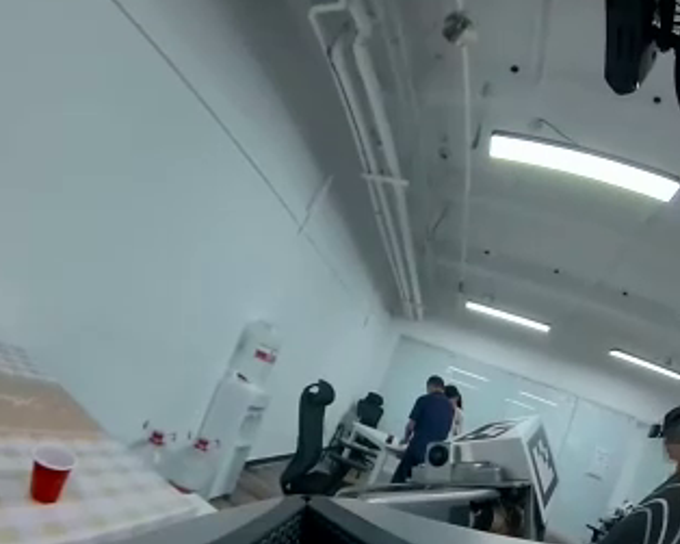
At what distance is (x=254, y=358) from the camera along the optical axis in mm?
2076

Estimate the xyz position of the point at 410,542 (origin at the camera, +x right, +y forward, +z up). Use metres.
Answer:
(0.020, 0.065, -0.068)

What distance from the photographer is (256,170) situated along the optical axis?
187.0 centimetres

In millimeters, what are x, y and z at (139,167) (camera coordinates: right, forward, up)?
(-797, 1192, 452)

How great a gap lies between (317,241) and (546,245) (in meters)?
2.50

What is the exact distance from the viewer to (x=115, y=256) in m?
1.17

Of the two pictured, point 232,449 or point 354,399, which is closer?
point 232,449

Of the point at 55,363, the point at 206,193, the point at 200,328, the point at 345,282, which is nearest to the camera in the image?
the point at 55,363

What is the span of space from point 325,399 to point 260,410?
1.550 ft

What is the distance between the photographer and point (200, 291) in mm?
1684

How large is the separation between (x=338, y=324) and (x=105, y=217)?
8.872 ft

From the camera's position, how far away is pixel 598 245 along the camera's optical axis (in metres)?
2.88

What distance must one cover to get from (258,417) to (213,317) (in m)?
0.80

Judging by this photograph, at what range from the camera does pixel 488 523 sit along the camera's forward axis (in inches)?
6.62

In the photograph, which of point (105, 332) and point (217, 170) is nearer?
point (105, 332)

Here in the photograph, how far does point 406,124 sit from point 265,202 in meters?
1.08

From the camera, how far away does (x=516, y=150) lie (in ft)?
6.67

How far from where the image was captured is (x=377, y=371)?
4.78m

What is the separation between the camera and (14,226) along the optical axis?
776mm

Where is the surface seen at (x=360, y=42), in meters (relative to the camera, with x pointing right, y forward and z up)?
(0.135, 1.712, 1.290)

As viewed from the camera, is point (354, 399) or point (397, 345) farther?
point (397, 345)

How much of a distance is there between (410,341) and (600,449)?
3.21m

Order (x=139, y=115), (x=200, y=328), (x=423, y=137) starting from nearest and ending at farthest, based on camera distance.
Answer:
(x=139, y=115), (x=200, y=328), (x=423, y=137)
